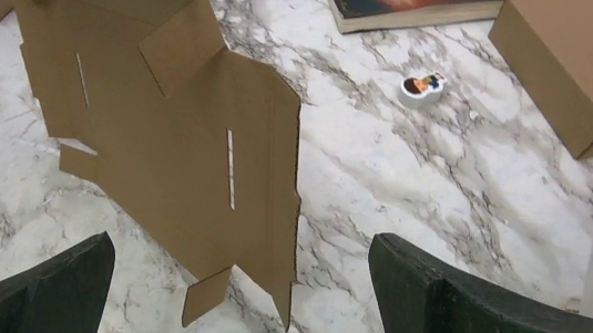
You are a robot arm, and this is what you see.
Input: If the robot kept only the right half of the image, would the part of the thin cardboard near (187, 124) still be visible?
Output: no
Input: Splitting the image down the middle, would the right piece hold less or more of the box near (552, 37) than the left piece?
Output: more
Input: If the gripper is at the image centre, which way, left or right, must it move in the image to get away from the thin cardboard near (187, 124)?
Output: right
